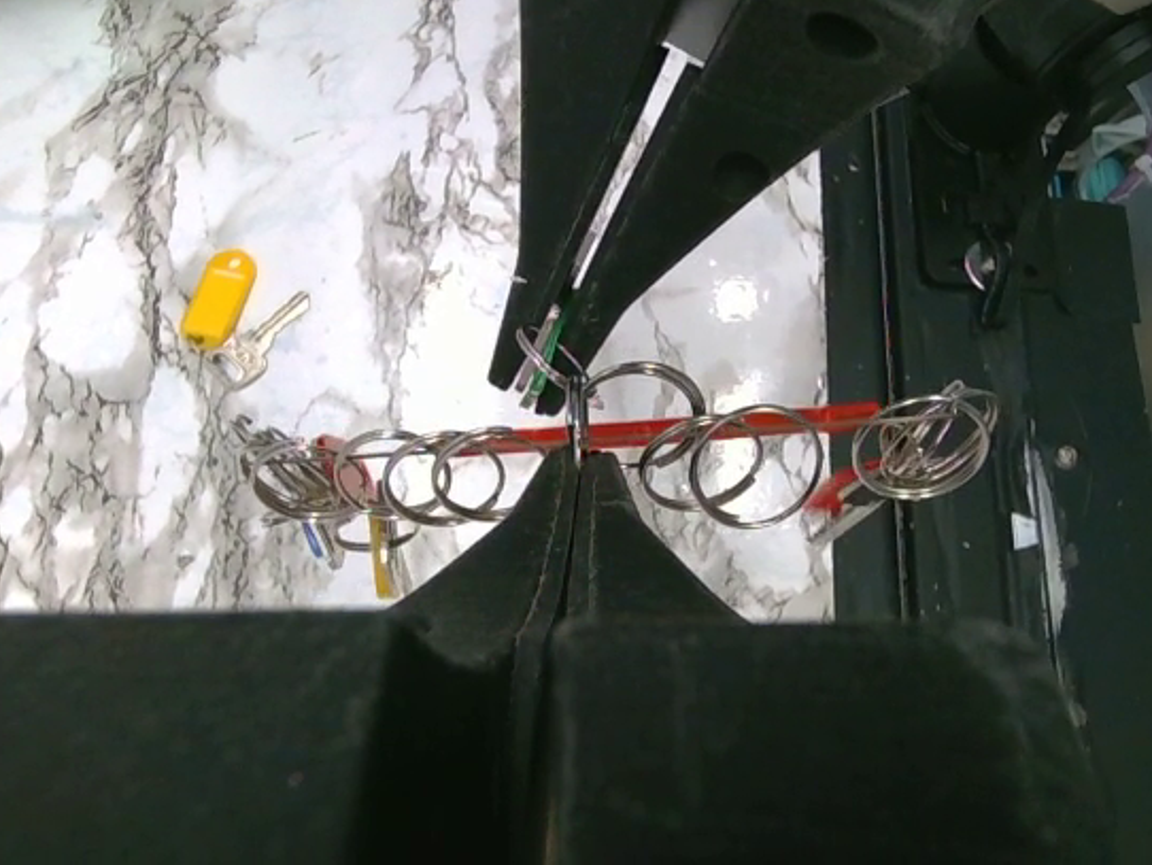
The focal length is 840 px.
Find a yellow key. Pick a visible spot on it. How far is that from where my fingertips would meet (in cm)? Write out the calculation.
Where the fingertips would meet: at (584, 470), depth ≈ 14.9 cm
Yellow key: at (228, 275), depth ≈ 37.3 cm
Ahead = object depth − fingertip depth = 37.3 − 14.9 = 22.4 cm
Right of the fingertips ≈ -17.0 cm
Down from the fingertips ≈ -5.9 cm
Total distance = √(ahead² + right² + down²) = √(22.4² + (-17.0)² + (-5.9)²) = 28.7 cm
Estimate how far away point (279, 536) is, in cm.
34.6
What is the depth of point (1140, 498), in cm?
38.7
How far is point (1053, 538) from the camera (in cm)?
37.8
